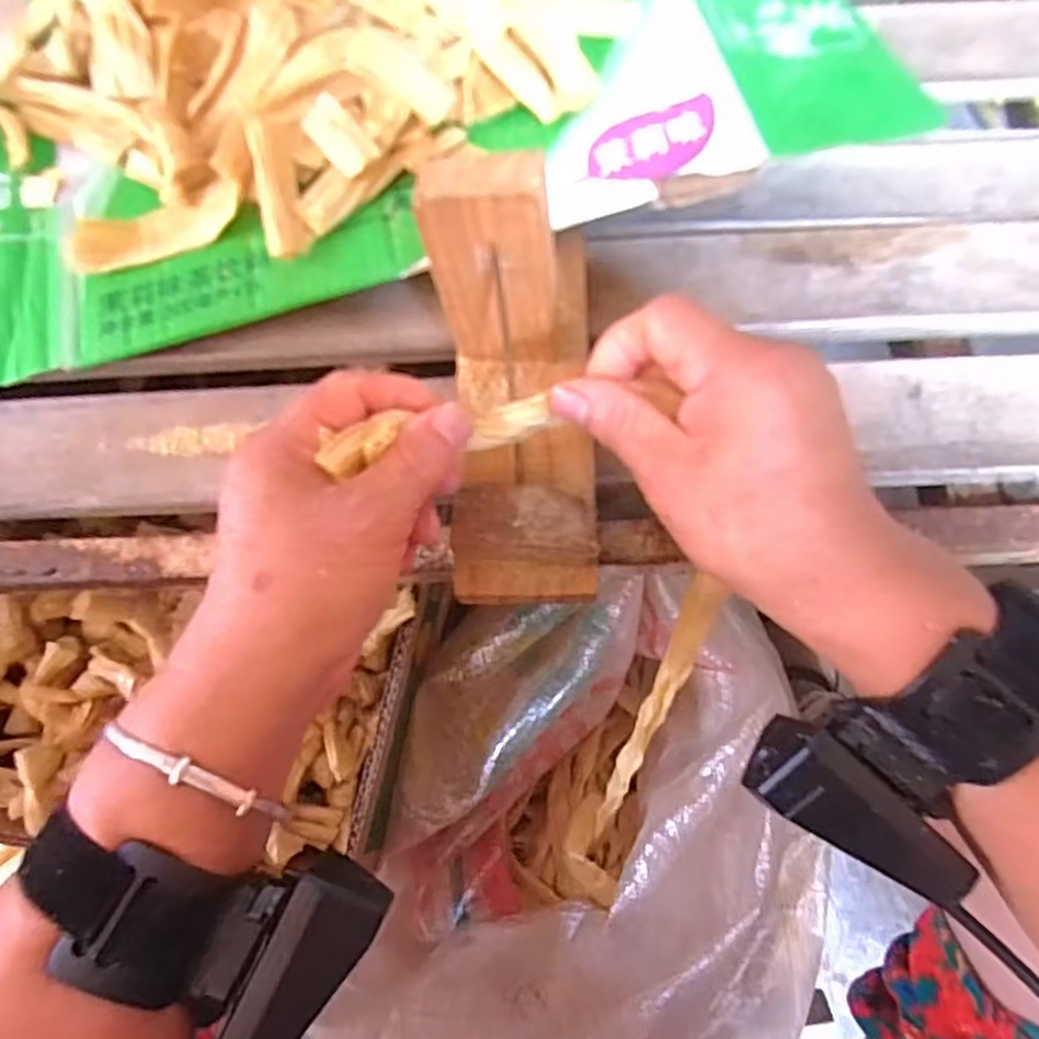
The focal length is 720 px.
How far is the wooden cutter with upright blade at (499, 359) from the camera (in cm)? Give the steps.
Edge pixels: (493, 154), (536, 601)
Physical size ~ 16.6 cm
Apparent size = sqrt((536 - 493)**2 + (601 - 154)**2) = 449 px
Distance = focal length * physical size / apparent size = 720 * 16.6 / 449 = 26.6 cm
